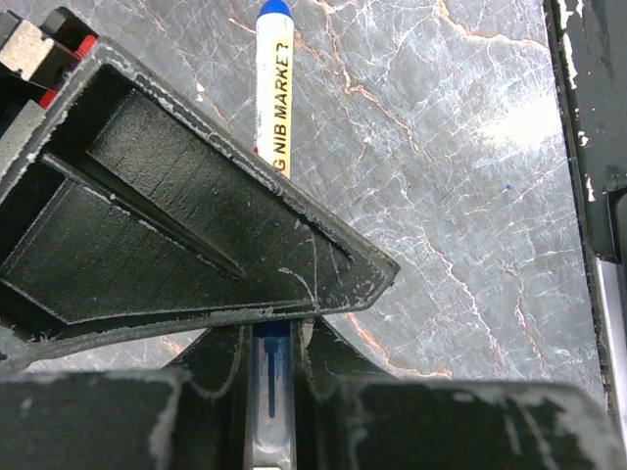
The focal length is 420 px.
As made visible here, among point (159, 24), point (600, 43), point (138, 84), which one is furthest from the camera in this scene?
point (159, 24)

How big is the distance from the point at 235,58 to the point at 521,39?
0.17 metres

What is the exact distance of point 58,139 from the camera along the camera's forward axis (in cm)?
7.7

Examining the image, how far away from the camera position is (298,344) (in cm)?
9.0

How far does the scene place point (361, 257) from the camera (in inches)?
3.97

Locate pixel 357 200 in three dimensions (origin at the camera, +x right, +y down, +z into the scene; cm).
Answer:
(3.0, -2.4, 29.9)

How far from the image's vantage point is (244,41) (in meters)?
0.27

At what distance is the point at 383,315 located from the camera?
0.33m

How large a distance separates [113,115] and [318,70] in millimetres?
206

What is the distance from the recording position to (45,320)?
91 mm

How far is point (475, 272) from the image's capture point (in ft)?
0.99

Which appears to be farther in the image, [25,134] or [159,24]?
[159,24]

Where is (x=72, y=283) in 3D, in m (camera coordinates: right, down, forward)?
(-0.055, 0.011, 0.093)

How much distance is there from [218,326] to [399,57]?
21.9 cm

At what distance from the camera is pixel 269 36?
0.417ft

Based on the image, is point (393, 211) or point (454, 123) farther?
point (393, 211)

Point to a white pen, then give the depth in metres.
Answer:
[273, 98], 0.125 metres

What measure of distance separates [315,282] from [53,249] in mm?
60
